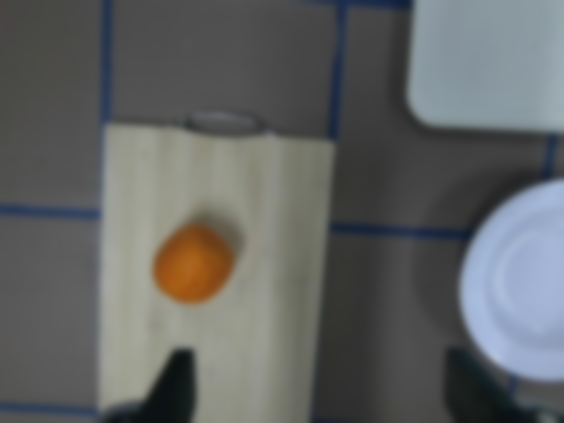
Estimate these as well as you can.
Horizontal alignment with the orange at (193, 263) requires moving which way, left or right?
Left.
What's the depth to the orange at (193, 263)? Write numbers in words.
Thirty-eight centimetres.
